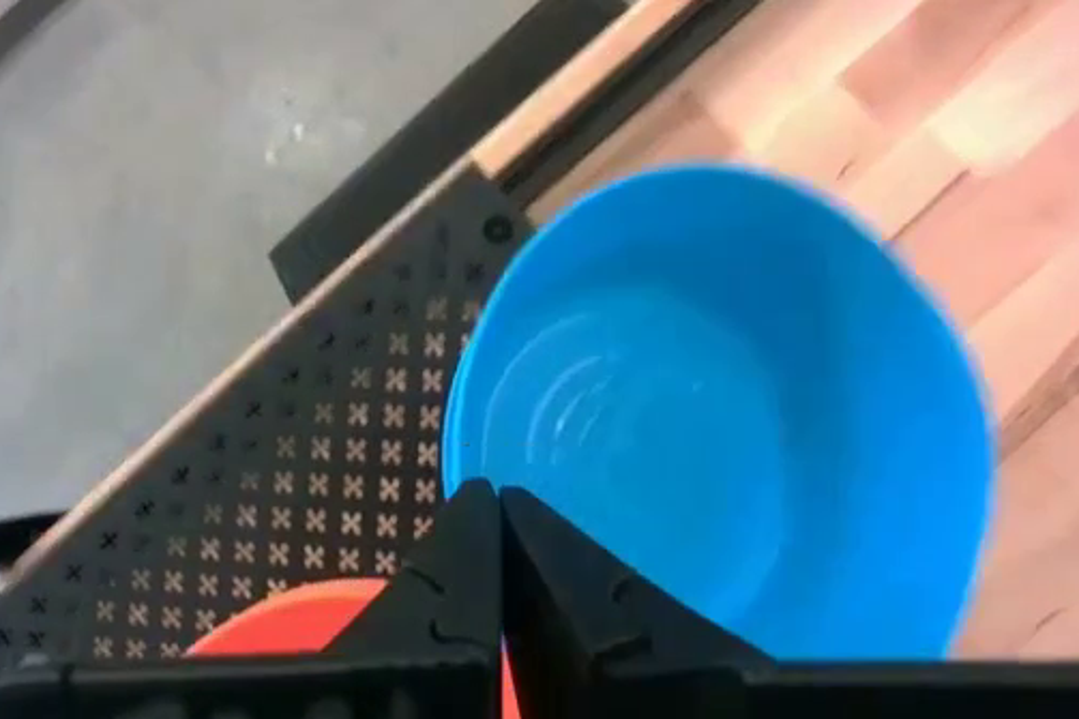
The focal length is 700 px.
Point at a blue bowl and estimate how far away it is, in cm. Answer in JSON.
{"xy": [715, 387], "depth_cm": 18.4}
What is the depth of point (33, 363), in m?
1.280
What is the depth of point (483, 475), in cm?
17.5
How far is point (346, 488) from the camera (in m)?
0.217
